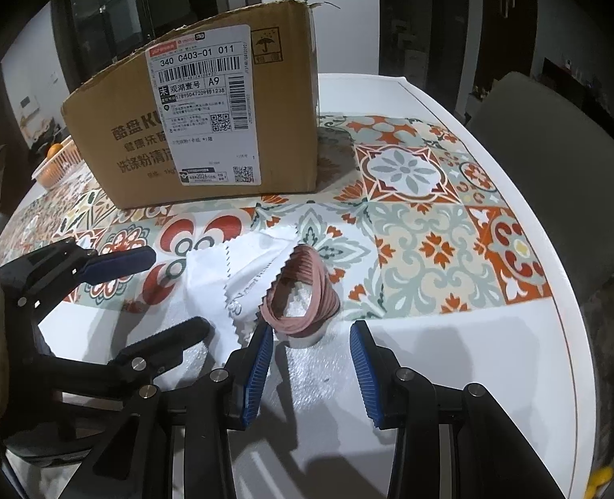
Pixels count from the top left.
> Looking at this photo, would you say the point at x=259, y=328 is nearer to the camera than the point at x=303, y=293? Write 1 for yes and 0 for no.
1
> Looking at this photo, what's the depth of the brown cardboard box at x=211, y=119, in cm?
14.6
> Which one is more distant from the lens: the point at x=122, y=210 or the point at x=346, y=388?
point at x=122, y=210
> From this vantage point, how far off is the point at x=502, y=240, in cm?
16.0
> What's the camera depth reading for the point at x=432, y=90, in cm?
240.5
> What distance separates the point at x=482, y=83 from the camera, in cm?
142.4
